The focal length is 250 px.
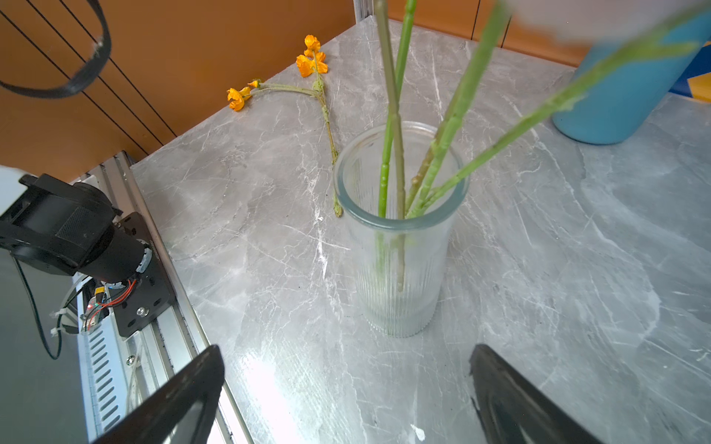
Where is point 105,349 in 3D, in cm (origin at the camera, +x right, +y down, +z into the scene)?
(-30.3, 16.0, 31.3)

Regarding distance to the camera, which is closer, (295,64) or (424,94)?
(424,94)

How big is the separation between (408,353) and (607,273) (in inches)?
9.00

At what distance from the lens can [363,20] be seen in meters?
0.697

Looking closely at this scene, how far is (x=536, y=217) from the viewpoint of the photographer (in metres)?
0.313

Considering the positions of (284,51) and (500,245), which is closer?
(500,245)

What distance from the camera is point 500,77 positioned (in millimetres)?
468

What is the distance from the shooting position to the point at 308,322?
291 millimetres

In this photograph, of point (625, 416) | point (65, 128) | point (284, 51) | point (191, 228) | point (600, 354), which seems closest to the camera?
point (625, 416)

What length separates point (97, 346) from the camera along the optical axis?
31.9 cm

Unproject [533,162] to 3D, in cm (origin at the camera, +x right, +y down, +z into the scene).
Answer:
(26.7, -6.9, 35.6)

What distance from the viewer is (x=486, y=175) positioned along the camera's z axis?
357 mm

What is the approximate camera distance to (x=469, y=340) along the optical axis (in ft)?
0.836

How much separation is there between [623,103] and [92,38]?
2.659ft

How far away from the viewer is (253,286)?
1.071ft

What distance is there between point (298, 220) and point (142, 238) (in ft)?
0.826

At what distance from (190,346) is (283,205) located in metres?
0.206
